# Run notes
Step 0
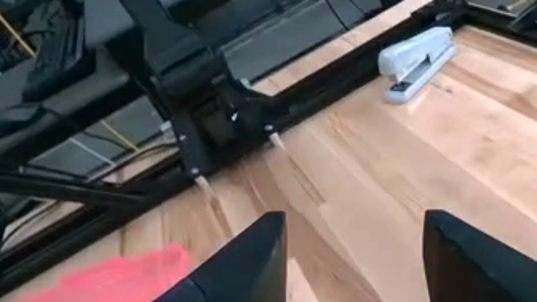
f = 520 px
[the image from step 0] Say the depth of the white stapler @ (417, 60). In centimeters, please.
The camera is 62.6cm from the white stapler @ (417, 60).
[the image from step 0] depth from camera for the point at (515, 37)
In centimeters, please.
Roughly 60.9cm.
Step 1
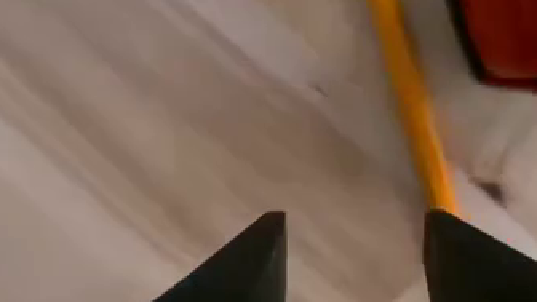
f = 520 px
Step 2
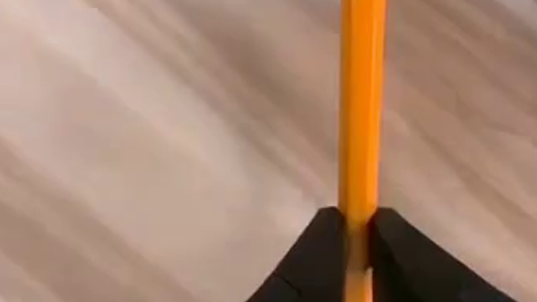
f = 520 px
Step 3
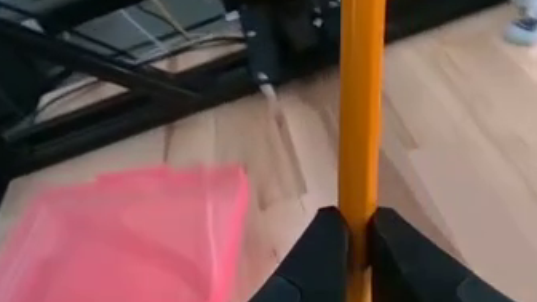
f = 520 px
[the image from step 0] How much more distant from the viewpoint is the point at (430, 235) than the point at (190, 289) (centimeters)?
Roughly 3.0cm farther from the camera.
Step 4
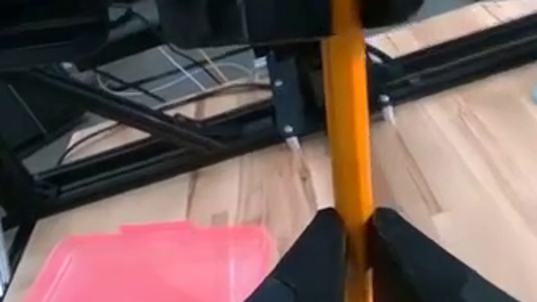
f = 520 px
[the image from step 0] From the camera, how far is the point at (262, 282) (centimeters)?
The depth is 7.5cm.
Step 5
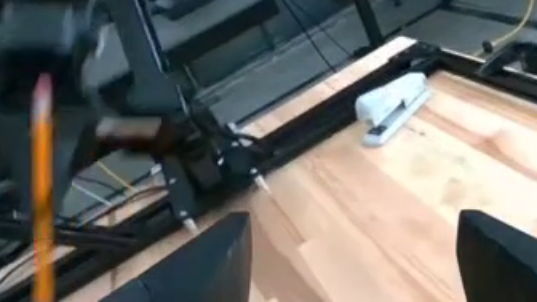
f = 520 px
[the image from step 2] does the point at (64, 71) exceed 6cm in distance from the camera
yes
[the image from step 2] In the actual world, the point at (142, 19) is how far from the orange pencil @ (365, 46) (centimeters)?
roughly 6.3cm
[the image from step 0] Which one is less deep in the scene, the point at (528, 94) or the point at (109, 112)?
The point at (528, 94) is closer.
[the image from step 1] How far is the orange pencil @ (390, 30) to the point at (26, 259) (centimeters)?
About 13.1cm, straight-line.
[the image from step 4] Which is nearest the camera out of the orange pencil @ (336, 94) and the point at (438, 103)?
The orange pencil @ (336, 94).
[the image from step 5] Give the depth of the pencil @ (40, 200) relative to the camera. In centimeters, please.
32.0cm, roughly.
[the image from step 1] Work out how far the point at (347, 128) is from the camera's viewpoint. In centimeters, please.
About 14.7cm.
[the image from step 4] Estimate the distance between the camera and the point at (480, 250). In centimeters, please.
The depth is 38.1cm.
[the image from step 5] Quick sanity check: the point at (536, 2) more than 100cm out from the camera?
yes
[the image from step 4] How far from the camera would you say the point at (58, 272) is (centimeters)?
49.6cm, roughly.
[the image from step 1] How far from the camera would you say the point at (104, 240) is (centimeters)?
The camera is 16.4cm from the point at (104, 240).
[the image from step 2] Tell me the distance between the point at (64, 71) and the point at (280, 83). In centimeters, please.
About 5.7cm apart.
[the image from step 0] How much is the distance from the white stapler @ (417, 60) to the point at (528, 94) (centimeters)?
Estimated: 14.8cm.
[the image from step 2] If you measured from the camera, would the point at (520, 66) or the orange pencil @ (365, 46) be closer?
The orange pencil @ (365, 46) sits closer.
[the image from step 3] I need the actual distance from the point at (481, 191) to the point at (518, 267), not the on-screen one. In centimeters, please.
7.1cm
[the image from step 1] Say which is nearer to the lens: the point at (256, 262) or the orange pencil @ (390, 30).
The point at (256, 262).
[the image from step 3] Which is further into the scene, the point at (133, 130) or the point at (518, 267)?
My answer is the point at (133, 130).
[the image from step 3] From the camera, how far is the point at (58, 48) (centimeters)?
Roughly 52.7cm from the viewpoint.
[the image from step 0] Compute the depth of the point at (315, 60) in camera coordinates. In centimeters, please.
I'd say 81.7cm.
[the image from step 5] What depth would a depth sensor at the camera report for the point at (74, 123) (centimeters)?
It's roughly 34.3cm from the lens.
